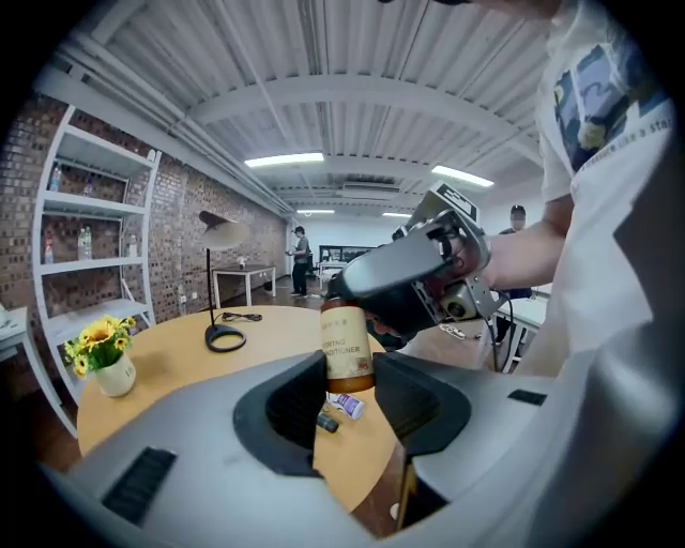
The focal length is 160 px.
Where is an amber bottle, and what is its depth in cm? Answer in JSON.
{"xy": [347, 349], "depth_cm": 9.3}
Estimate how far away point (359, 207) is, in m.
5.327
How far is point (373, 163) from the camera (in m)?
2.854
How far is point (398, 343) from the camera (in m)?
1.201
